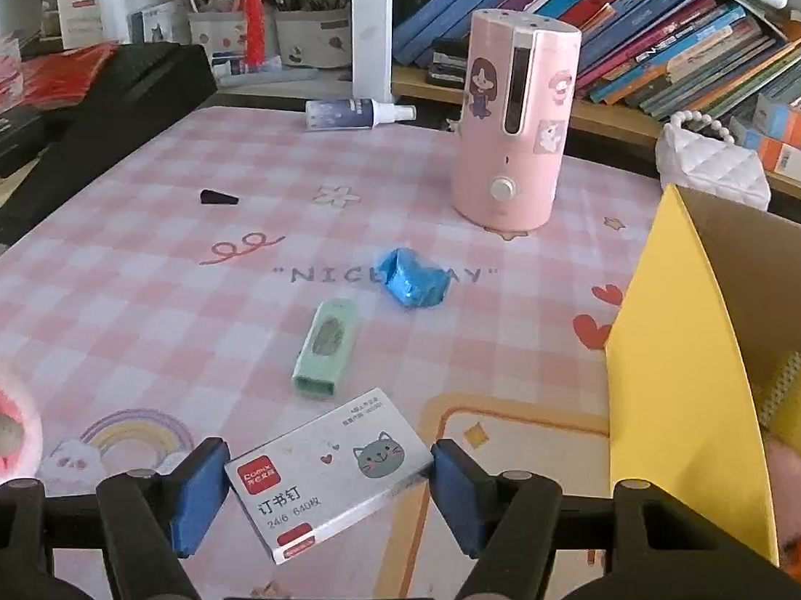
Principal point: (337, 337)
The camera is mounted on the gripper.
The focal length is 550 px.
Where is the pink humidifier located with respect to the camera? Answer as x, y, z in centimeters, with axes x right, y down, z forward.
(13.5, -14.1, 35.4)
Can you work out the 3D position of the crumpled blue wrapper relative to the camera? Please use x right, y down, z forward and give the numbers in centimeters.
(5.4, -2.7, 33.9)
